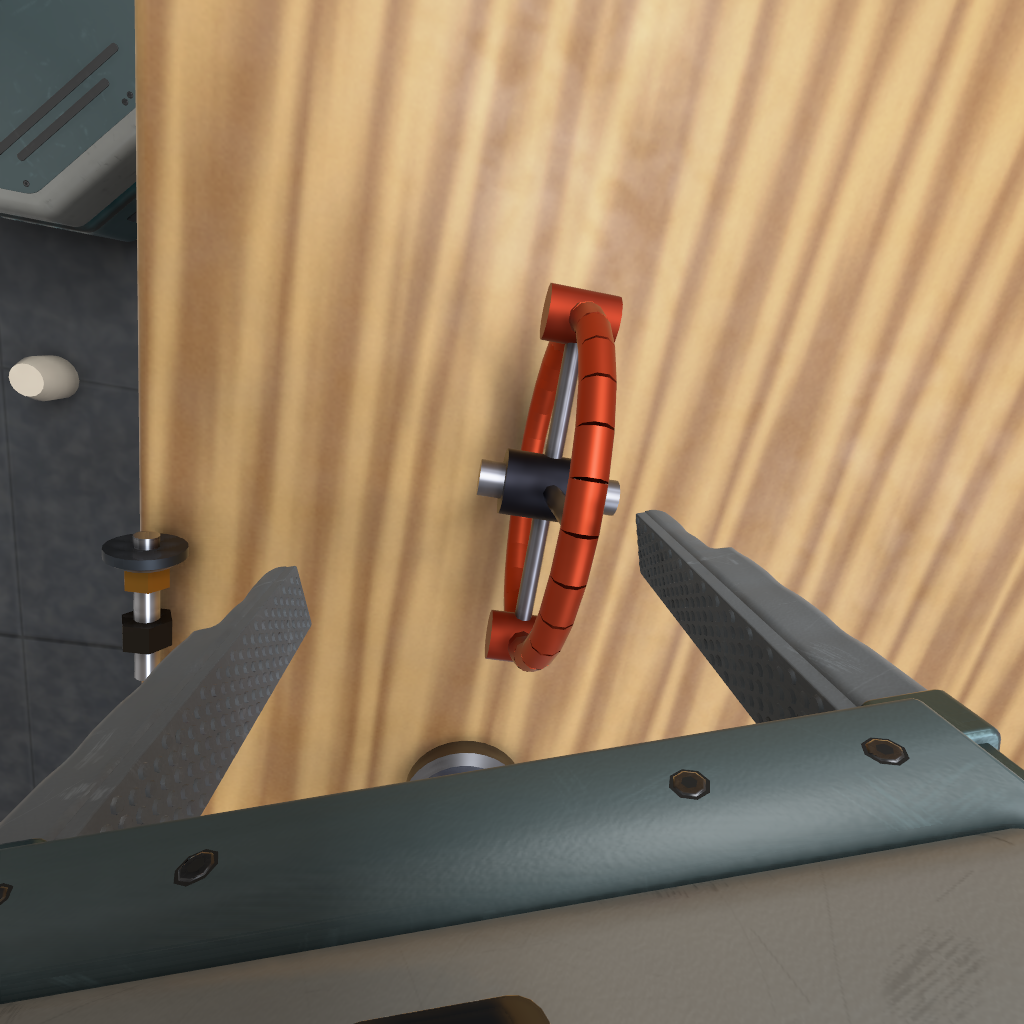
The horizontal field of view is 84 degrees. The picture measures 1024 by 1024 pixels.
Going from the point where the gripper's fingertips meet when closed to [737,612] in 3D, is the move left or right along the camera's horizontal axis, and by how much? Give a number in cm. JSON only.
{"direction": "right", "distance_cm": 6.5}

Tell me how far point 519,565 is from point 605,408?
176 mm

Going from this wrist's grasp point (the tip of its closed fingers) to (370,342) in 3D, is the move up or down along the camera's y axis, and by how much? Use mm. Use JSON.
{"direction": "up", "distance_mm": 136}

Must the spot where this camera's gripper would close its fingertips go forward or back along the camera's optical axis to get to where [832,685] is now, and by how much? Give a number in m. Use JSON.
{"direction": "back", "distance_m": 0.109}

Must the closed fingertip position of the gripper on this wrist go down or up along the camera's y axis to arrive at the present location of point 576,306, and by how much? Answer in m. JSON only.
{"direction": "up", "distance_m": 0.119}

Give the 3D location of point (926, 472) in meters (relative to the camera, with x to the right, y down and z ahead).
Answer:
(0.324, -0.031, 0.441)

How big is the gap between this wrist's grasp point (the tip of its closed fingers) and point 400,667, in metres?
0.285

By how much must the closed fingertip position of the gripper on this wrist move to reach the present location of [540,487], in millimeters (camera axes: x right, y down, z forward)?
(29, -34, 84)

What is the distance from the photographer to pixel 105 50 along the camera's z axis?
76.0 centimetres

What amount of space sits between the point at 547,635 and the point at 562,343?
15.0cm

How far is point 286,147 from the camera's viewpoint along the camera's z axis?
1.140 ft

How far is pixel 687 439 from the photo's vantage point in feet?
1.378

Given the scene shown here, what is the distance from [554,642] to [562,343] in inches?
5.98

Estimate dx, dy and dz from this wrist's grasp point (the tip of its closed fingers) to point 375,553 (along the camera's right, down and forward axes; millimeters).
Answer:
(-90, 11, 223)

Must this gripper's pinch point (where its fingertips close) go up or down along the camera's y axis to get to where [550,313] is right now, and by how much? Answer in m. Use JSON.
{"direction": "up", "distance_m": 0.118}

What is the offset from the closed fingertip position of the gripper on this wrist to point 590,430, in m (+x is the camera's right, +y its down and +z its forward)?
(0.044, -0.052, 0.008)

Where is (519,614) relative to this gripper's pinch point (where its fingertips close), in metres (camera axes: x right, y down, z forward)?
(0.019, 0.037, 0.114)

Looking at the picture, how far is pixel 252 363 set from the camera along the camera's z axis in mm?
383

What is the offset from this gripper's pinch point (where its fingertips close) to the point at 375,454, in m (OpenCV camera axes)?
(-0.084, -0.062, 0.201)

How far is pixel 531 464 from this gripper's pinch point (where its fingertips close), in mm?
100
